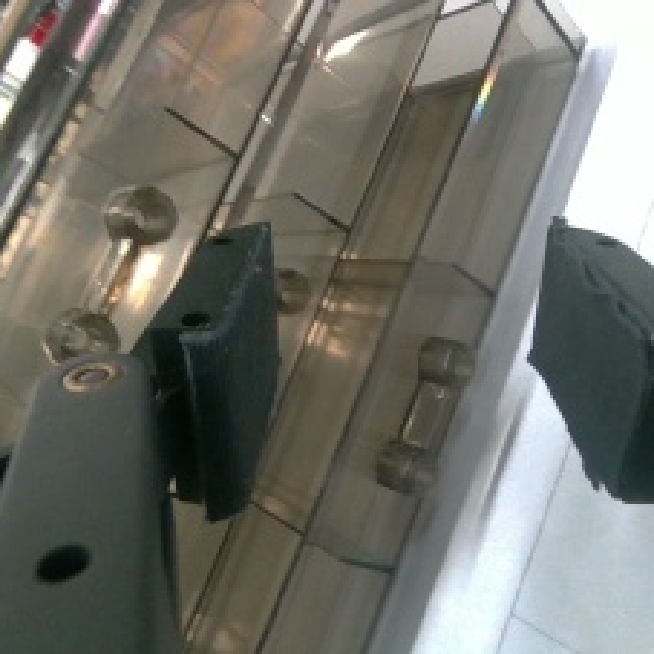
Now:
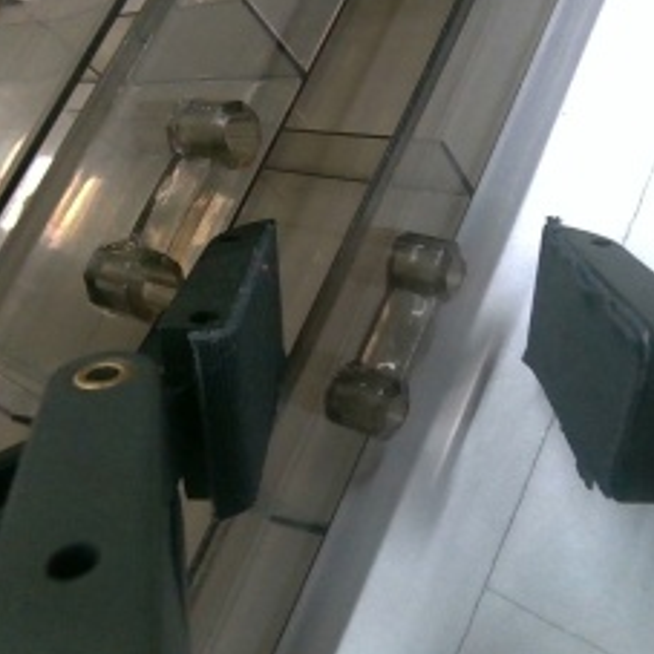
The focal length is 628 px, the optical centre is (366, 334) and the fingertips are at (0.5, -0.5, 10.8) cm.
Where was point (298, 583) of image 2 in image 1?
[372, 615]
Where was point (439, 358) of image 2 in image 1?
[474, 432]
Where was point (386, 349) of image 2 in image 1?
[417, 427]
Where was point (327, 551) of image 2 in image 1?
[397, 589]
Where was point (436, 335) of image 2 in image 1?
[472, 411]
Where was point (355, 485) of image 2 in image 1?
[415, 536]
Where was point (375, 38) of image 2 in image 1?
[417, 192]
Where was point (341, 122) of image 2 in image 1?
[383, 256]
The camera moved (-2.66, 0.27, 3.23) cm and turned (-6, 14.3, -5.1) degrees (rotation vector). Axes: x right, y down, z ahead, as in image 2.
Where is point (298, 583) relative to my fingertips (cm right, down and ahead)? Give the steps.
Same point in image 1: (372, 615)
Lens distortion: small
Without the rotation = (372, 615) rotated by (6, -14.3, 5.1) degrees = (193, 540)
Disparity in x = 193 − 298 = -105 px
Pixels from centre = 193 − 366 = -173 px
Depth = (focal length × move right − pixels from centre × move ahead) ÷ disparity = (628 × (-2.66) − (-173) × 3.23) ÷ (-105) = (-1670.48 − (-558.79)) ÷ (-105) = -1111.69 ÷ (-105) = 10.6 cm
Right of the camera = (x − centre x) × depth ÷ focal length = (298 − 366) × 10.6 ÷ 628 = -1.1 cm
Down from the camera = (y − centre y) × depth ÷ focal length = (583 − 334) × 10.6 ÷ 628 = 4.2 cm
Offset = (right, down, depth) − fingertips = (-1.1, 4.2, 10.6) − (0.5, -0.5, 10.8) = (-1.6, 4.7, -0.2) cm
Would the fingertips close on that exact spot? no
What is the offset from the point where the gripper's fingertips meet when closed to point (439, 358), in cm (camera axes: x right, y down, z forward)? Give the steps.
Same point in image 1: (474, 432)
Lens distortion: small
Without the rotation = (474, 432) rotated by (6, -14.3, 5.1) degrees = (310, 367)
Disparity in x = 310 − 439 = -129 px
Pixels from centre = 310 − 366 = -56 px
Depth = (focal length × move right − pixels from centre × move ahead) ÷ disparity = (628 × (-2.66) − (-56) × 3.23) ÷ (-129) = (-1670.48 − (-180.88)) ÷ (-129) = -1489.6 ÷ (-129) = 11.5 cm
Right of the camera = (x − centre x) × depth ÷ focal length = (439 − 366) × 11.5 ÷ 628 = 1.3 cm
Down from the camera = (y − centre y) × depth ÷ focal length = (358 − 334) × 11.5 ÷ 628 = 0.4 cm
Offset = (right, down, depth) − fingertips = (1.3, 0.4, 11.5) − (0.5, -0.5, 10.8) = (0.8, 0.9, 0.7) cm
Would the fingertips close on that exact spot? maybe
